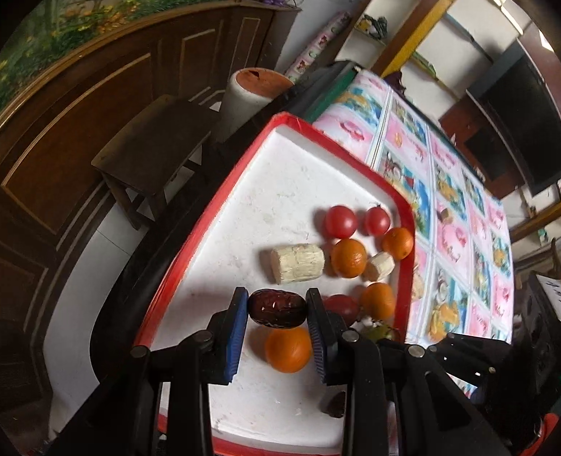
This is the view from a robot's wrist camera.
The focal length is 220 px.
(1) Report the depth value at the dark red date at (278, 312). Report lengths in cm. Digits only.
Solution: 10.5
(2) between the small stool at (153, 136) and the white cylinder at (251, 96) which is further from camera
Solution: white cylinder
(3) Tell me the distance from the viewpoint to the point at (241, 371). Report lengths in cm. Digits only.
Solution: 13.3
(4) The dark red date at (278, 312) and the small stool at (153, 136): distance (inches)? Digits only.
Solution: 24.1
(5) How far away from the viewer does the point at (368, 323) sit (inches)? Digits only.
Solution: 7.2
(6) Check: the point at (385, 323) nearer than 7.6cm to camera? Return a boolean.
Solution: False
